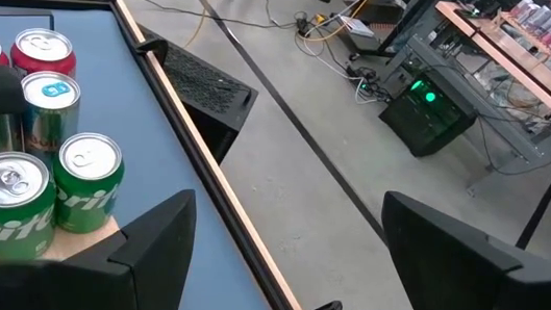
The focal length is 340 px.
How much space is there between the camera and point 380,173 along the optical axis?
2.330 metres

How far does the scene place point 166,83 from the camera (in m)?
0.646

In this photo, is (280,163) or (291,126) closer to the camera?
(280,163)

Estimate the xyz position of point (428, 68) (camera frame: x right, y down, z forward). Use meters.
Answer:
(1.163, -0.663, 2.576)

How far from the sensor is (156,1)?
234.9 cm

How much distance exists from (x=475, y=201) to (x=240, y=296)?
9.056ft

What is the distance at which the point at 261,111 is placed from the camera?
213.4cm

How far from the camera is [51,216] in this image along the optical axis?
31.3 cm

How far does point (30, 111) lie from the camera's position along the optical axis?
31.8 cm

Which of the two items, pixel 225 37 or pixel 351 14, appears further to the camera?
pixel 351 14

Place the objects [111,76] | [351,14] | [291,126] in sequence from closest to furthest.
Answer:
[111,76] → [291,126] → [351,14]

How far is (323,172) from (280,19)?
5.533ft

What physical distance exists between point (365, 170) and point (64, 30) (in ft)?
6.416

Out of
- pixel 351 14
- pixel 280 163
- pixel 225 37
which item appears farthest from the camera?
pixel 351 14

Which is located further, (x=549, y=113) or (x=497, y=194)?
(x=497, y=194)

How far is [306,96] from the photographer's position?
8.126ft

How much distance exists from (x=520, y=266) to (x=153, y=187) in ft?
1.658

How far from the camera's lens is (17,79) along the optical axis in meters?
0.238

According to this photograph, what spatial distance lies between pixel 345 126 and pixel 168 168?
205.8cm

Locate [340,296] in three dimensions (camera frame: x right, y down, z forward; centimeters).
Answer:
(29.9, 66.1, 158.6)

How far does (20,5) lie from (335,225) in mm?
1621

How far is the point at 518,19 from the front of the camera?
2.342 m

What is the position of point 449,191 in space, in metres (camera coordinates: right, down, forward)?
(1.321, 0.280, 2.598)
